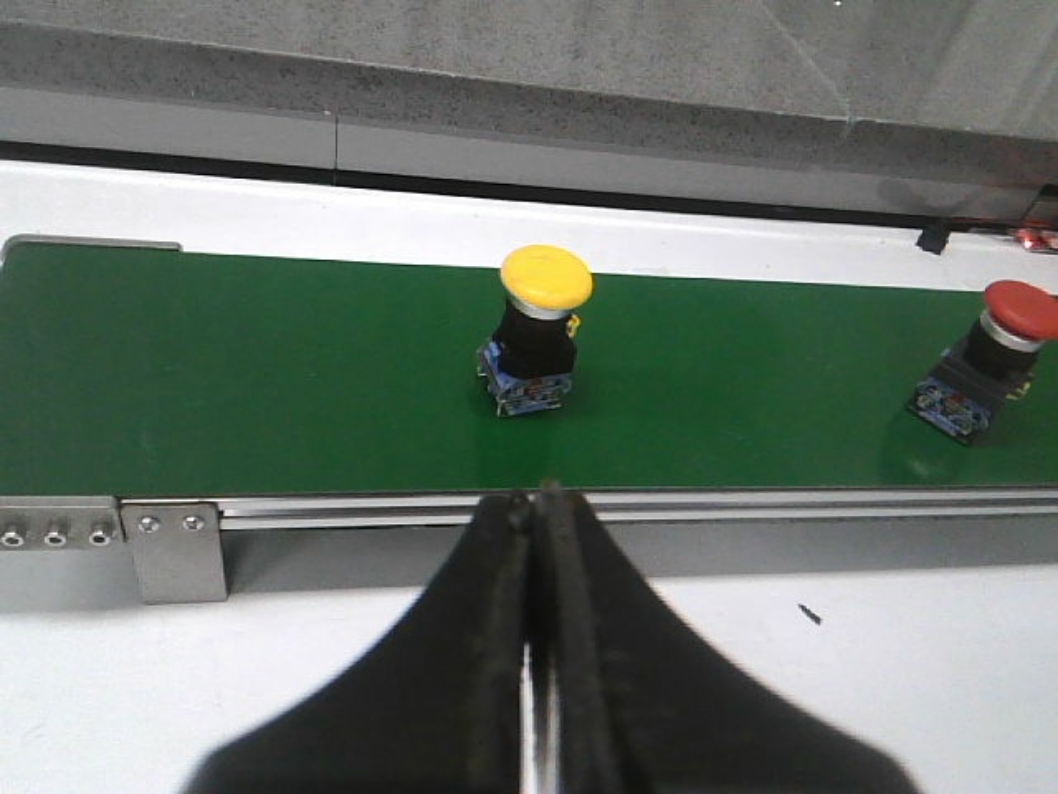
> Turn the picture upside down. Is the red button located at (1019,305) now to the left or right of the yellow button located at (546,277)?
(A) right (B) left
B
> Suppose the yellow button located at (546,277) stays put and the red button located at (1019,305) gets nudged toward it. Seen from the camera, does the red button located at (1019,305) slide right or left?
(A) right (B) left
B
